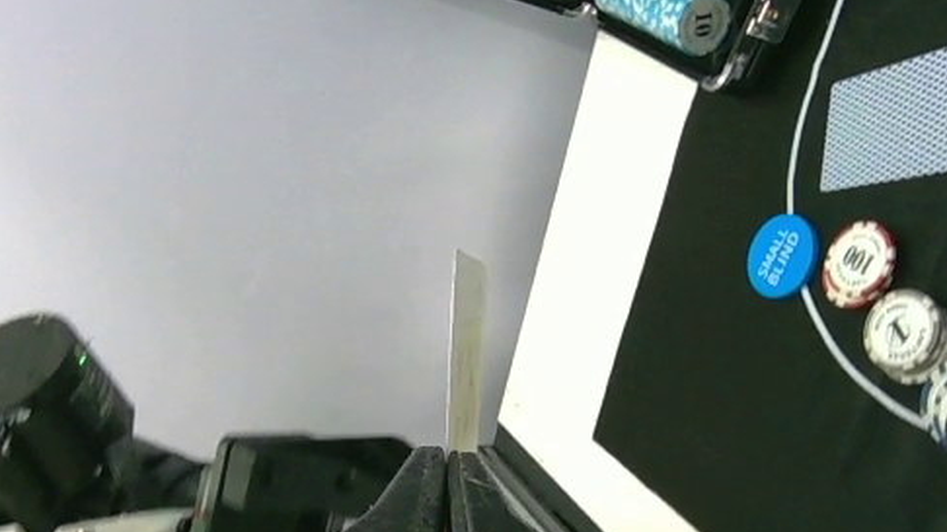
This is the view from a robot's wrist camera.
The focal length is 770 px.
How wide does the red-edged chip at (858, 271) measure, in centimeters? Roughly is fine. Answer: 4 cm
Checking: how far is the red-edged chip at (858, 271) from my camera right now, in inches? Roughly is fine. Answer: 16 in
